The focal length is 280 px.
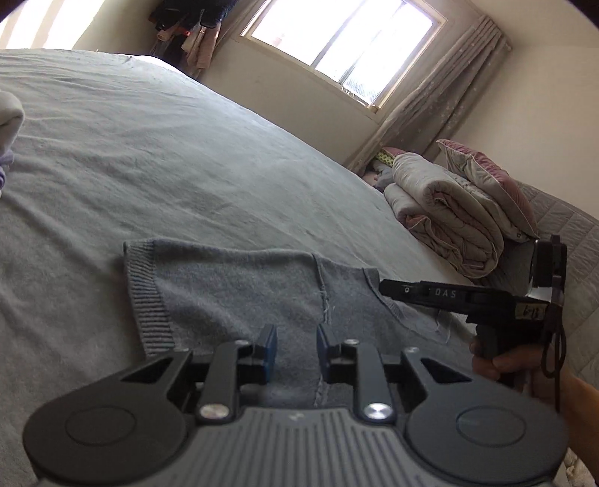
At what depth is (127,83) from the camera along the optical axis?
19.48 inches

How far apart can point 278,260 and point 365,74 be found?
254.0 centimetres

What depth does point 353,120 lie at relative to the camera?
2.126m

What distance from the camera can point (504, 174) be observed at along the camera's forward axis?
2.824 feet

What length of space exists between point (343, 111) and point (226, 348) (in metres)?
2.436

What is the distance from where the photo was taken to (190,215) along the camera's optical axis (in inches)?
9.24

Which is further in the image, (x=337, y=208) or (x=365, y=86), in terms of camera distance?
(x=365, y=86)

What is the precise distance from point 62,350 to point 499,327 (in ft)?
0.970

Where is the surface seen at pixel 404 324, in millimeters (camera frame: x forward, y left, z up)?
(315, -131, -72)

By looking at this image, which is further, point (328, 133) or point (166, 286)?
point (328, 133)

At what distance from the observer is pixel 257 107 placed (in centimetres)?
207.5

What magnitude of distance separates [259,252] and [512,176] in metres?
1.826

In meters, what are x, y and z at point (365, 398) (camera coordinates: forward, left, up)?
(0.066, -0.018, -0.035)

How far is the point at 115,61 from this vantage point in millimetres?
667

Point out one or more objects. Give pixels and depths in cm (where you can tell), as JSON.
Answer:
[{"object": "window", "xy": [344, 45]}, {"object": "grey knit sweater", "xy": [240, 285], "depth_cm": 20.3}, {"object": "pillow", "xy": [485, 177], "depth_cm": 92.3}]

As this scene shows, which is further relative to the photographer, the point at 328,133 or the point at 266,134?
the point at 328,133

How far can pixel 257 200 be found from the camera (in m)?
0.352

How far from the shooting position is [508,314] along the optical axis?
17.8cm
